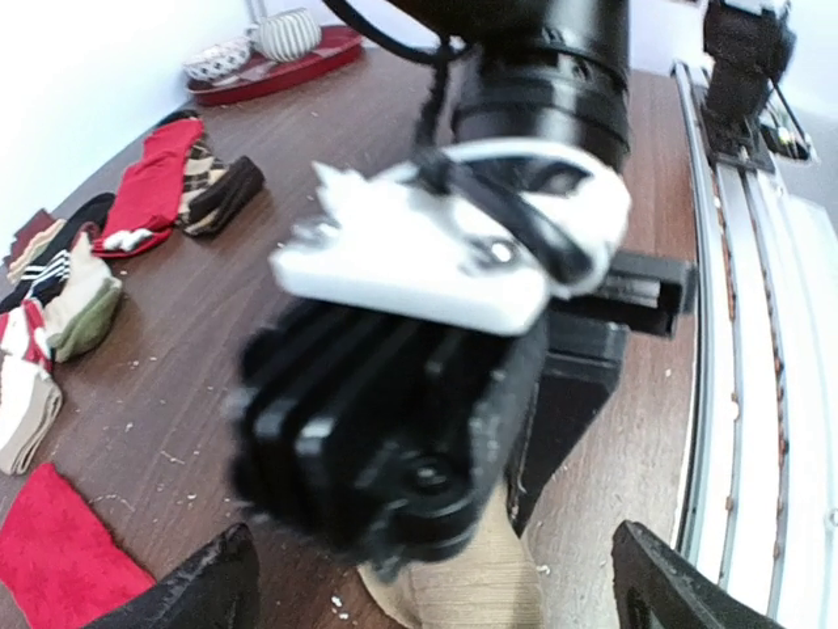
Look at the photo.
[request] Suppose the robot spins its wrist half a turn around the camera's viewing axis. Would the red sock at (144, 212) then appear right or left of the light tan-brown ribbed fabric sock at (485, 589)?
[reply] right
[request] For someone behind the camera facing the same way, is the red sock at (144, 212) on their left-hand side?
[reply] yes
[request] By the rule that equal-sized things look smaller with distance, which of two equal-sized objects at these positions would seem largest, the light tan-brown ribbed fabric sock at (485, 589) or the red sock at (144, 212)?
[reply] the light tan-brown ribbed fabric sock
